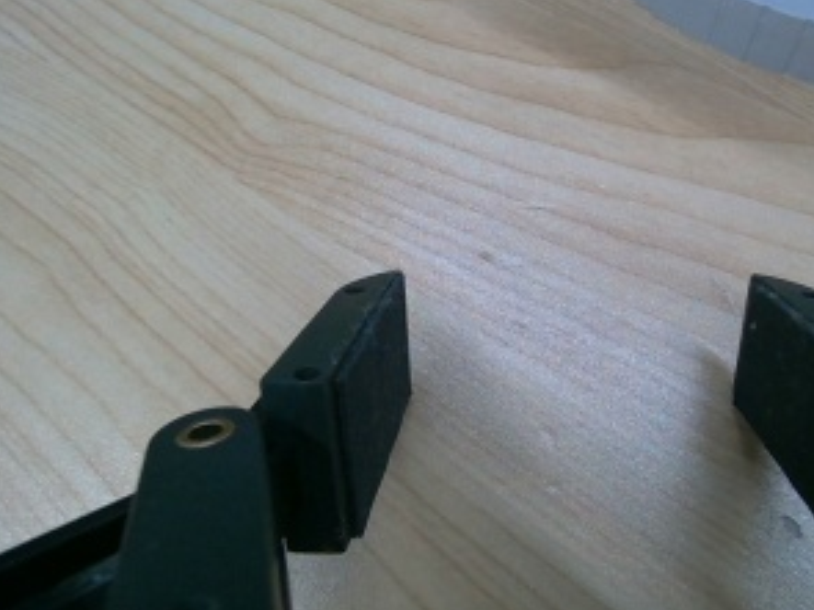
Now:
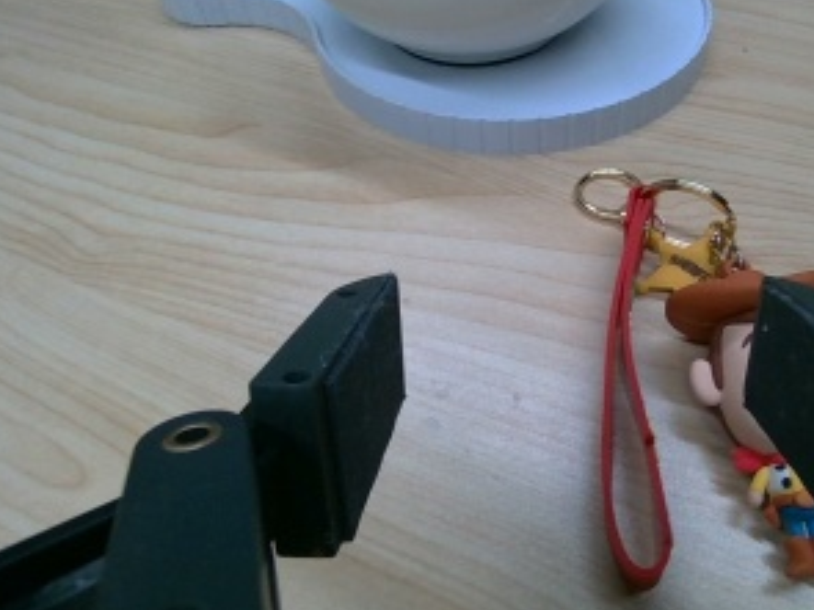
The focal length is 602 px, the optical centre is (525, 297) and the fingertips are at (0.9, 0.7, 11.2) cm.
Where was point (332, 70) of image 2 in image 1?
out of view
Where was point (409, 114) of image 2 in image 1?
[734, 6]
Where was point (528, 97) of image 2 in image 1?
out of view
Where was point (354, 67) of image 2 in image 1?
out of view
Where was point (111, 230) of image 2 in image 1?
[290, 112]
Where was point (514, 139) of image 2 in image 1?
out of view
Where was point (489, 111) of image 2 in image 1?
out of view
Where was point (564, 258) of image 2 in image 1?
out of view
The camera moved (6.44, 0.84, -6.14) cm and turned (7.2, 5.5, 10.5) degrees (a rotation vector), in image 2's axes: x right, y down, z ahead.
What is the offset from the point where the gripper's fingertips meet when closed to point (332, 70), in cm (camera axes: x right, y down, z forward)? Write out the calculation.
In image 1: out of view, so can't triangulate
Depth by eye: about 22.9 cm
Right of the camera = (x - centre x) * depth / focal length = (332 - 525) * 22.9 / 602 = -7.3 cm
Down from the camera = (y - centre y) * depth / focal length = (70 - 297) * 22.9 / 602 = -8.6 cm
From the fingertips = (right, down, depth) - fingertips = (-7.3, -8.6, 22.9) - (0.9, 0.7, 11.2) = (-8.2, -9.3, 11.7) cm
Between the fingers? no
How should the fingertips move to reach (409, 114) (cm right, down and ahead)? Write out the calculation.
In image 1: (734, 6)
Lens distortion: small
Corrected for the turn = (734, 6) rotated by (-7.2, -5.5, -10.5) degrees = (617, 75)
Parallax in x = 617 - 409 = 208 px
Pixels from centre = 617 - 525 = 92 px
Depth = (focal length * move right - pixels from centre * move ahead) / parallax = (602 * 6.44 - 92 * (-6.14)) / 208 = (3876.88 - (-564.88)) / 208 = 4441.76 / 208 = 21.4 cm
Right of the camera = (x - centre x) * depth / focal length = (409 - 525) * 21.4 / 602 = -4.1 cm
Down from the camera = (y - centre y) * depth / focal length = (114 - 297) * 21.4 / 602 = -6.5 cm
From the fingertips = (right, down, depth) - fingertips = (-4.1, -6.5, 21.4) - (0.9, 0.7, 11.2) = (-5.0, -7.2, 10.2) cm
Between the fingers? no
